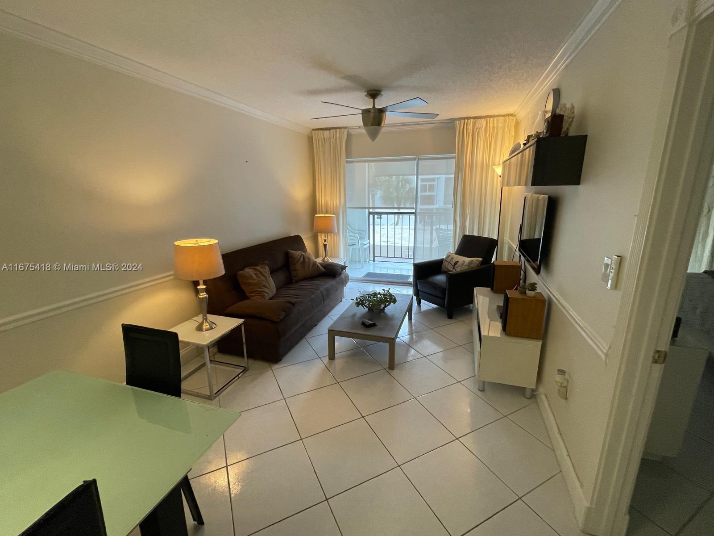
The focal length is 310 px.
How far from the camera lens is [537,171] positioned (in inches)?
73.0

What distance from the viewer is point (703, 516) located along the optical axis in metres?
1.49

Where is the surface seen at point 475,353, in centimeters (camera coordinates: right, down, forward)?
(104, 75, 267)

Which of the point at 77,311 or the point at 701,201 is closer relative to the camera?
the point at 701,201

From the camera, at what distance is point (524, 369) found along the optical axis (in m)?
2.28

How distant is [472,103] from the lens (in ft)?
11.6

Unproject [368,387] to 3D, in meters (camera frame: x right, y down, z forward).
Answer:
(0.10, 0.99, 2.52)

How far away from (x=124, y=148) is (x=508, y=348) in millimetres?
3250

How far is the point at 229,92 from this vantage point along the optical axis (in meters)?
3.03

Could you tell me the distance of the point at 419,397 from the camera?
240 cm

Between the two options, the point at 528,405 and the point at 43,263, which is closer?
the point at 43,263

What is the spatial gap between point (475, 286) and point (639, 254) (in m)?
2.74

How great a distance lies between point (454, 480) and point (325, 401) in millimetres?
1029

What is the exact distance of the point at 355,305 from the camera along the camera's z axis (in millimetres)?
3182

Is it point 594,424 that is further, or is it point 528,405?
point 528,405

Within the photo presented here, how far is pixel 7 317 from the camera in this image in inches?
68.8

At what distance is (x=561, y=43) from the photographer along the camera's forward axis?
2090 mm

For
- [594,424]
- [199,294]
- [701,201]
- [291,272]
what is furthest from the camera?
[291,272]

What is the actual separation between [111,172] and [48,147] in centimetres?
37

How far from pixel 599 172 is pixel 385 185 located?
12.4 ft

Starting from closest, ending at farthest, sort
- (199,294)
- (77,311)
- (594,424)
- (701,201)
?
(701,201)
(594,424)
(77,311)
(199,294)

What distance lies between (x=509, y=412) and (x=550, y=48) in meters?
2.62

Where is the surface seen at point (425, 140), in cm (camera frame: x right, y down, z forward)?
(105, -196, 471)
